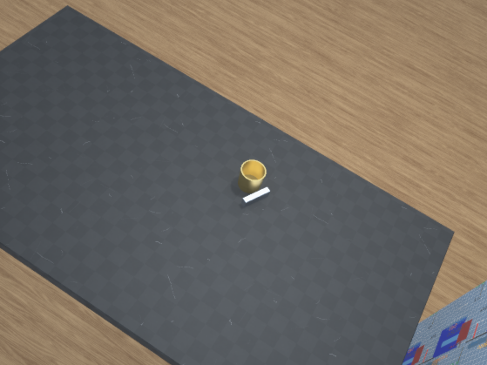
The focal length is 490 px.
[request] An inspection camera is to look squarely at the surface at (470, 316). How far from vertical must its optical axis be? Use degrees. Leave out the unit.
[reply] 90
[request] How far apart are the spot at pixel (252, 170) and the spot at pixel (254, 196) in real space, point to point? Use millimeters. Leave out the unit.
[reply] 59
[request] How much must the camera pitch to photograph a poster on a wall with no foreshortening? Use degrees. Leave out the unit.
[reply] 55
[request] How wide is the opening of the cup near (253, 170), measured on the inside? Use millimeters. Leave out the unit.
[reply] 42
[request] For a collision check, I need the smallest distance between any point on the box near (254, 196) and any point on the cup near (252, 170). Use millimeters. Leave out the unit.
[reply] 7
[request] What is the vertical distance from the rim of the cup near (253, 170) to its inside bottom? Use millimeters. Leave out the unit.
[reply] 43
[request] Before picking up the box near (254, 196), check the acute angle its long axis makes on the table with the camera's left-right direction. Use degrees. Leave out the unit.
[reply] 33
